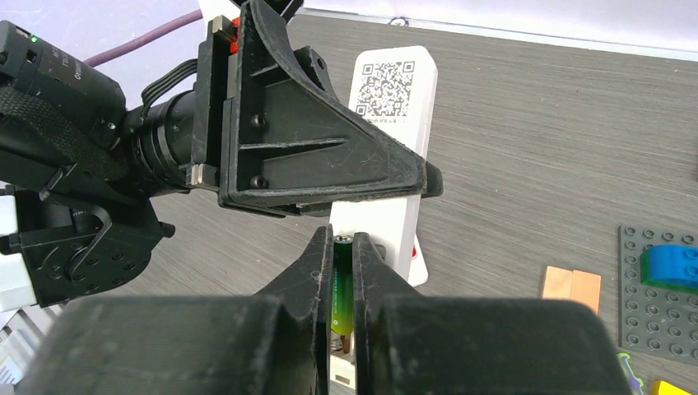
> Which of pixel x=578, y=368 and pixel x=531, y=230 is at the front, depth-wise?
Pixel x=578, y=368
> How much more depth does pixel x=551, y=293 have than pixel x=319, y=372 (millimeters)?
287 mm
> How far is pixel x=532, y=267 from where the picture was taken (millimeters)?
395 mm
